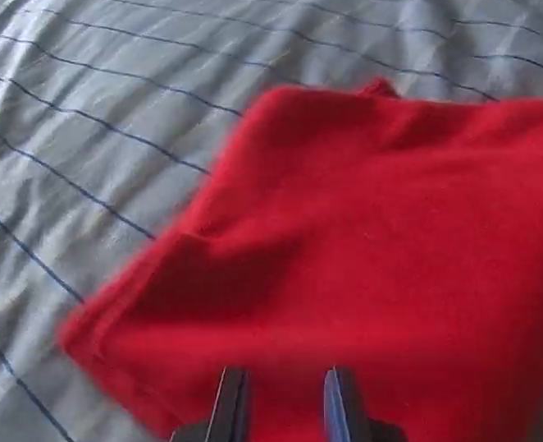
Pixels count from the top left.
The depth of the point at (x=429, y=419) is 148 millimetres.
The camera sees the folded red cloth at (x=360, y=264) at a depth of 199 millimetres.
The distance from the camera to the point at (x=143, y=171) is 299 millimetres.
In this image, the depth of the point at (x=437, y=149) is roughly 243 millimetres.
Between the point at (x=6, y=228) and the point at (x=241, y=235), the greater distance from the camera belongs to the point at (x=6, y=228).
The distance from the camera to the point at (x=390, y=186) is 223 millimetres.
